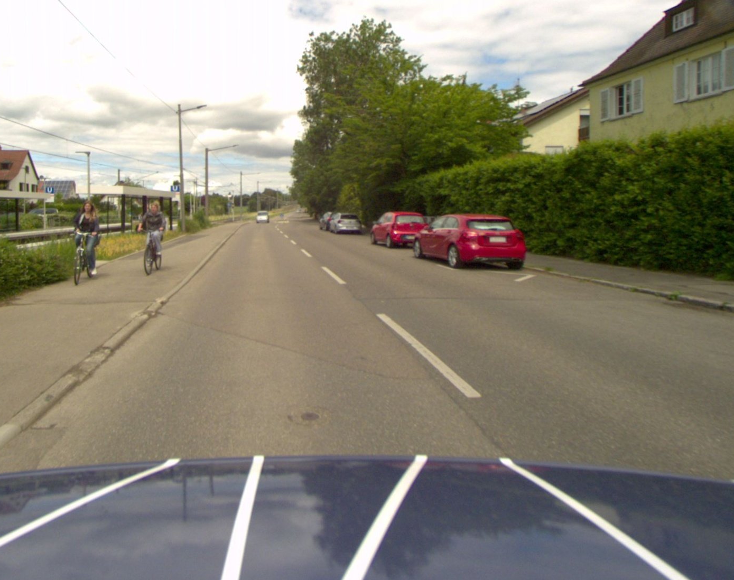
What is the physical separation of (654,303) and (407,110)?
19.6m

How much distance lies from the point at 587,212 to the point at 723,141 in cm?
381

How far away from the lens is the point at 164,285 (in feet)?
33.2

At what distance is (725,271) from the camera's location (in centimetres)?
1120

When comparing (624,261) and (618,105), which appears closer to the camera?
(624,261)

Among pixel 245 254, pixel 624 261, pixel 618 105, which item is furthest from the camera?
pixel 618 105

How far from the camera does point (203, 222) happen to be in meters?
40.8

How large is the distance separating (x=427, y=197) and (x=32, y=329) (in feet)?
72.6

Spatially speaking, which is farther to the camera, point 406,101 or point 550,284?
point 406,101

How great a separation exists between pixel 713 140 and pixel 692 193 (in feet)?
3.70

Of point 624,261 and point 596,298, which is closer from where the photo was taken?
point 596,298

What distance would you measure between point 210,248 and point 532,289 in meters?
12.8

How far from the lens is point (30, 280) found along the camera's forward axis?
8425 mm

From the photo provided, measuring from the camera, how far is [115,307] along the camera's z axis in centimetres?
781

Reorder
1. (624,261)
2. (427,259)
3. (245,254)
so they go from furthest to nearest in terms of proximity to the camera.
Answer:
(245,254)
(427,259)
(624,261)

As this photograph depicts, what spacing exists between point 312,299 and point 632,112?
809 inches

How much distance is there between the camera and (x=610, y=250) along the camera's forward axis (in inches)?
552

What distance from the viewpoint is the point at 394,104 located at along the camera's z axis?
26.0 meters

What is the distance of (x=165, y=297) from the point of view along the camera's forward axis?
887cm

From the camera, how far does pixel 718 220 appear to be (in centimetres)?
1110

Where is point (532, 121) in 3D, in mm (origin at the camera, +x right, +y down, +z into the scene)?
(11262, -12174, 36318)

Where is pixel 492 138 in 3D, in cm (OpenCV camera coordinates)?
(686, -886, 2915)

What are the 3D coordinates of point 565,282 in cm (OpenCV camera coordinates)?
(421, -28, 1219)
